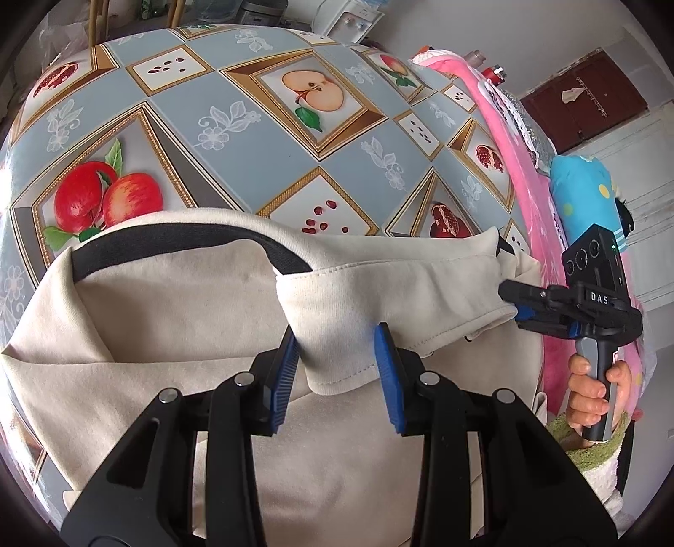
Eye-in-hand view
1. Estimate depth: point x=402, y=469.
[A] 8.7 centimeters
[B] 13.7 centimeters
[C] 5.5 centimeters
B
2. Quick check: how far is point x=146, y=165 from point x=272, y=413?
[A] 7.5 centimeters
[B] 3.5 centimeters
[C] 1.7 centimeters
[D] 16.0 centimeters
D
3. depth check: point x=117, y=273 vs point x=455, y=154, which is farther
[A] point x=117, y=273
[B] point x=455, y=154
B
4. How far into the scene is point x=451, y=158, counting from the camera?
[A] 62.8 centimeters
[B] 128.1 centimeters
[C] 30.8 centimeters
C
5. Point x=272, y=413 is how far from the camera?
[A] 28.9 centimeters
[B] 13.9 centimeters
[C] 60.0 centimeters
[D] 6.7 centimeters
D
